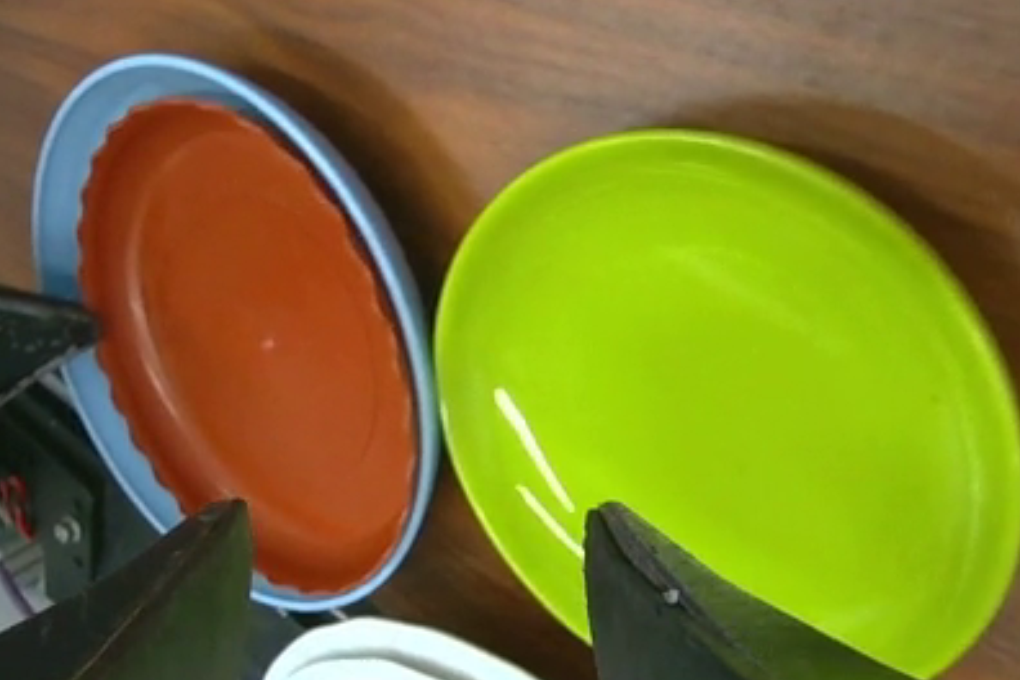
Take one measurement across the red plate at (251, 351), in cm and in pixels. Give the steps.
True size ~ 17.3 cm
Edge pixels: (154, 107), (342, 589)
Size in pixels = sqrt((342 - 154)**2 + (589 - 107)**2) = 517 px
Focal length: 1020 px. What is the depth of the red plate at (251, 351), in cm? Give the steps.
Distance from the camera = focal length * true size / size in pixels = 1020 * 17.3 / 517 = 34.1 cm
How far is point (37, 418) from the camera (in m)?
0.503
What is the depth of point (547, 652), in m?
0.337
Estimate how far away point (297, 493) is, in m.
0.376
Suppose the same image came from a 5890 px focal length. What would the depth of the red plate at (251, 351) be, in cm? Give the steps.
Distance from the camera = focal length * true size / size in pixels = 5890 * 17.3 / 517 = 197.1 cm
